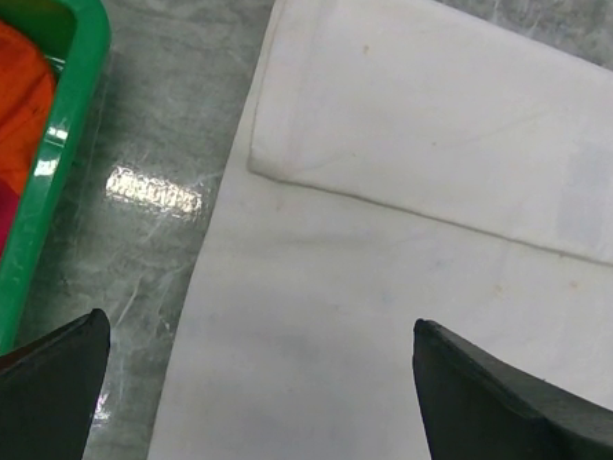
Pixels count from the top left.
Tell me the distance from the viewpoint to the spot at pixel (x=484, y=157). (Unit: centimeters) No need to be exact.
~31 centimeters
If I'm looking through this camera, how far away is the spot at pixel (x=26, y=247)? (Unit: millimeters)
~195 millimeters
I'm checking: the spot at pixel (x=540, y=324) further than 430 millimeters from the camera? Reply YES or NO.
NO
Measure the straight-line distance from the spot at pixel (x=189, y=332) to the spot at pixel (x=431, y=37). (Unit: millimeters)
~205 millimeters
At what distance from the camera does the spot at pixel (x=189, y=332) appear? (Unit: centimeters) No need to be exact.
~27 centimeters
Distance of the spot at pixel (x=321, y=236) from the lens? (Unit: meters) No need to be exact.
~0.29 meters
